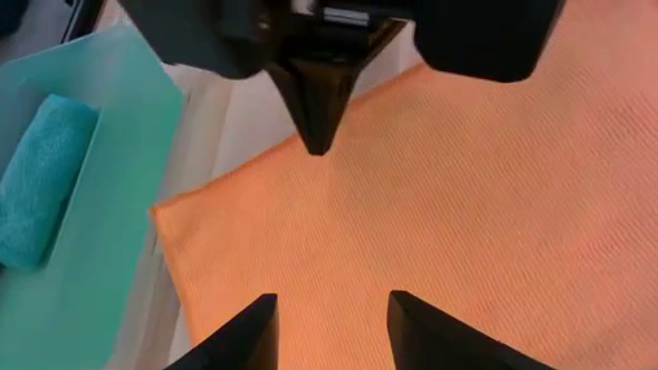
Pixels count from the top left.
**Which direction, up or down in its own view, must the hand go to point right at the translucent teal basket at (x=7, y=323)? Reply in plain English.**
Nudge it down.

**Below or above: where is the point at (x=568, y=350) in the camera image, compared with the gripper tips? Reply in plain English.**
In the camera image, the point at (x=568, y=350) is below the gripper tips.

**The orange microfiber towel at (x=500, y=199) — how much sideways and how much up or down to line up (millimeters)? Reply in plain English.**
I'd say 94 mm right and 2 mm up.

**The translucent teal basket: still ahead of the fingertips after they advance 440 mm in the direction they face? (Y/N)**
N.

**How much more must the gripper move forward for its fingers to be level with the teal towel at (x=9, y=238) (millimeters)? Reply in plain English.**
About 225 mm along the axis.

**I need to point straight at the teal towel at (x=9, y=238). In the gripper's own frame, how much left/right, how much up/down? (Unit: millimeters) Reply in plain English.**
Go 243 mm left and 62 mm down.

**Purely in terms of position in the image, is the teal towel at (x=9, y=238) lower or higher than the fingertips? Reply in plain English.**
In the image, the teal towel at (x=9, y=238) appears higher than the fingertips.

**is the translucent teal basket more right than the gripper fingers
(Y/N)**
N.

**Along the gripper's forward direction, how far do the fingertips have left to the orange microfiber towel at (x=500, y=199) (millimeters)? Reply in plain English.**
Estimated 107 mm.

